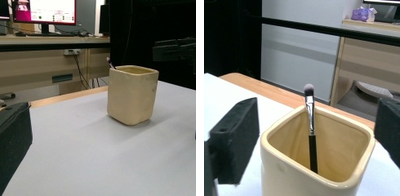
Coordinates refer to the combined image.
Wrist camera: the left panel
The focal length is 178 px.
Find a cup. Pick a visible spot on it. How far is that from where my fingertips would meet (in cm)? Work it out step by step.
Where the fingertips would meet: at (109, 109), depth ≈ 11.4 cm
Cup: at (132, 95), depth ≈ 33.5 cm
Ahead = object depth - fingertip depth = 33.5 - 11.4 = 22.1 cm
Right of the fingertips ≈ 6.3 cm
Down from the fingertips ≈ -1.1 cm
Straight-line distance = √(ahead² + right² + down²) = √(22.1² + 6.3² + (-1.1)²) = 23.0 cm
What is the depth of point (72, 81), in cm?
169.9
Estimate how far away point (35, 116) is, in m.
0.397
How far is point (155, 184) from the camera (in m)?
0.226
